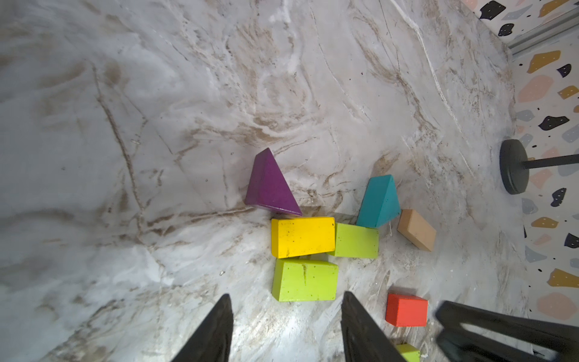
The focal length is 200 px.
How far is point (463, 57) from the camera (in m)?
0.380
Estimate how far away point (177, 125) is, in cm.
14.9
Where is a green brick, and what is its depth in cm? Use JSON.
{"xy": [304, 279], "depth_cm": 17.5}
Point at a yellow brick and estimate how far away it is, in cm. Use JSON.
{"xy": [302, 235], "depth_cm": 17.7}
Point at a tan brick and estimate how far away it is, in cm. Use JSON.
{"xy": [415, 228], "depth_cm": 25.3}
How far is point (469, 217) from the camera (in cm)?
35.3
